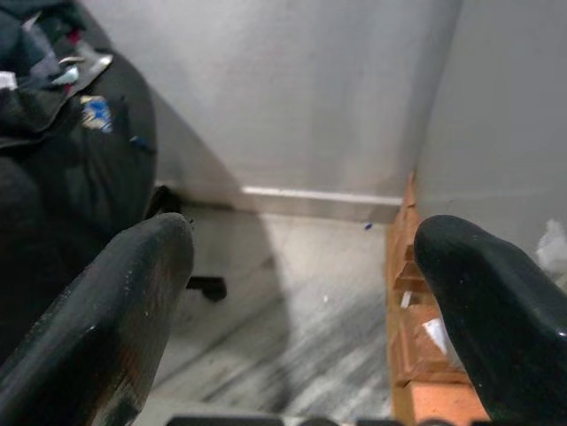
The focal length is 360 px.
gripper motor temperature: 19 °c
I'm trying to figure out if pixel column 433, row 250 or pixel column 324, row 135 is closer to the camera. Which? Answer in JSON. Answer: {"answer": "pixel column 433, row 250"}
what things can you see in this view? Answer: there's a dark pile of fabric, a black caster, a pale wall and floor, a brown wooden piece, some crumpled clear plastic and two black gripper fingers.
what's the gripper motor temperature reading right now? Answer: the gripper motor is reading 19 °c.
What's the z-distance of pixel column 105, row 168 from the camera (millimeters)? Answer in JSON. Answer: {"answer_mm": 435}
Less than 1500 mm from the camera: is that where the streaked floor at column 292, row 302 is? Answer in JSON. Answer: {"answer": true}
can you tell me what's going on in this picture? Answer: it's a view between two dark gripper fingers looking down at a corner of a room, with cloth heaped on the left and brown woodwork on the right.
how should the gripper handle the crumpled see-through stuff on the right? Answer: pinch it gently and lift slowly, since it looks thin and flimsy and could slip or tear.
